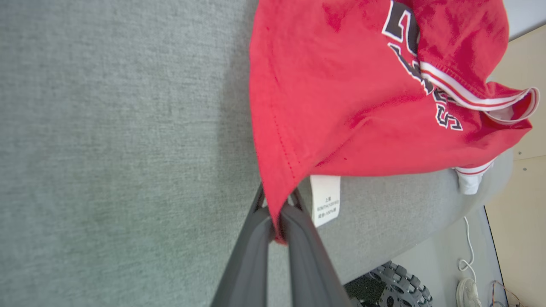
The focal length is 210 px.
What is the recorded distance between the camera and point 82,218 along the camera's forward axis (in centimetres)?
7.7

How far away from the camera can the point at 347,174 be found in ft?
0.481

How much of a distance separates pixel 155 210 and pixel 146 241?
1.3cm

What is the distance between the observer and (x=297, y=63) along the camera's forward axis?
133mm

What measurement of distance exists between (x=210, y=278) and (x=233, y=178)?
0.052 m

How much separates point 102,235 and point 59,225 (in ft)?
0.049

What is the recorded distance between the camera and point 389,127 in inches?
6.63

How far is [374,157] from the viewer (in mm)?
159

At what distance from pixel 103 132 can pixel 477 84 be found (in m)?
0.313

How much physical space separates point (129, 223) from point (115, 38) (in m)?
0.081

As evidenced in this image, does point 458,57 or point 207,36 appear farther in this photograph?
point 458,57

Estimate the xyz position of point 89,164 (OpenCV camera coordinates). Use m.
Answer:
(-0.072, 0.007, 0.081)

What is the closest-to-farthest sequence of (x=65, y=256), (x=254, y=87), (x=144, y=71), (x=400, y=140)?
1. (x=65, y=256)
2. (x=144, y=71)
3. (x=254, y=87)
4. (x=400, y=140)

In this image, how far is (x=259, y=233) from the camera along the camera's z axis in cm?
6.8

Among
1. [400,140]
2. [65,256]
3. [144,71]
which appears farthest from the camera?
[400,140]

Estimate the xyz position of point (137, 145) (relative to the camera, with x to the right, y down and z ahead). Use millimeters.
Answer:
(-57, -1, 89)

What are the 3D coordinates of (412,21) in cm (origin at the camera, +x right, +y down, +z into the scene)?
(13.4, -12.0, 19.3)

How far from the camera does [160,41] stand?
10.0 centimetres

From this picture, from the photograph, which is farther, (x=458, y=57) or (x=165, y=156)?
(x=458, y=57)

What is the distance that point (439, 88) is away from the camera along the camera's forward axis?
21.2cm

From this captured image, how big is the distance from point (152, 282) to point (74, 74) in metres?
0.095

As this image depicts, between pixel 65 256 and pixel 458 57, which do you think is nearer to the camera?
pixel 65 256

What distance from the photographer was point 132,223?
0.085 m
